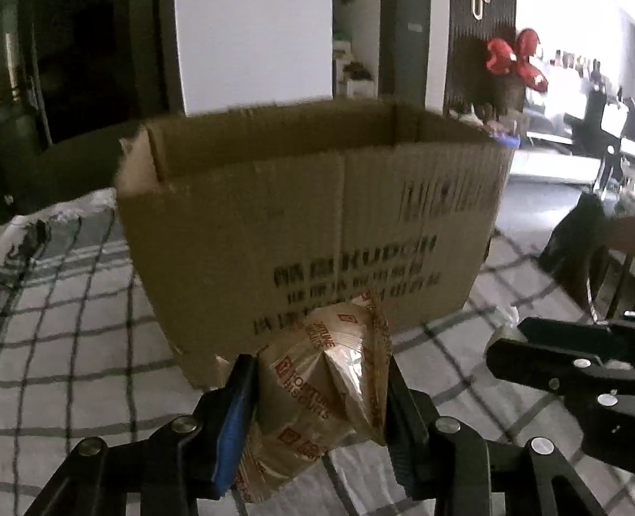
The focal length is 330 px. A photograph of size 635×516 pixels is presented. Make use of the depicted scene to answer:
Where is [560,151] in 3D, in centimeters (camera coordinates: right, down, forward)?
(211.4, -96.8, 219.8)

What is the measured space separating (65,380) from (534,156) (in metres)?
2.812

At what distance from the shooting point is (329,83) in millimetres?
1209

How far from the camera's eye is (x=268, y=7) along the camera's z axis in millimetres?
961

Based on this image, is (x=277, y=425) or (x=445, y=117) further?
(x=445, y=117)

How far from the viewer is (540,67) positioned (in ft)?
6.350

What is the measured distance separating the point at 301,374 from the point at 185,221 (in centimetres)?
7.9

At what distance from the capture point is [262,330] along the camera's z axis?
18.8 cm

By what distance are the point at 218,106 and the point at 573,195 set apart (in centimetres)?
308.4

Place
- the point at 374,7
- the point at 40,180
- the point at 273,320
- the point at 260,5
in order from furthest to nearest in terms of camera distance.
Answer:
1. the point at 374,7
2. the point at 260,5
3. the point at 40,180
4. the point at 273,320

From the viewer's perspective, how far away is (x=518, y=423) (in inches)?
6.91

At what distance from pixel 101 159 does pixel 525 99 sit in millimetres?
2804

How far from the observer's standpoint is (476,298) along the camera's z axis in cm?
27.7

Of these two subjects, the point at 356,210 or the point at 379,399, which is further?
the point at 356,210

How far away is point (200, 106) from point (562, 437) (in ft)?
4.426

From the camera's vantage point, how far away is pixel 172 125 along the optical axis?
0.739 feet

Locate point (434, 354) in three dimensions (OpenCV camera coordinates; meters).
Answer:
(0.088, 0.072, 0.229)

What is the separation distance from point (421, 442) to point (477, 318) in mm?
222

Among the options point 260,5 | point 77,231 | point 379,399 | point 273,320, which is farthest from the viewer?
point 260,5

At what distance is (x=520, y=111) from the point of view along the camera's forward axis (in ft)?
6.819

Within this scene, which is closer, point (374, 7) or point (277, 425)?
point (277, 425)

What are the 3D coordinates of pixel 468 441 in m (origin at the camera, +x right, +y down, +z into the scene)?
(0.036, 0.043, 0.064)

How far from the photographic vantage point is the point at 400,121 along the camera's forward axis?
0.936 feet
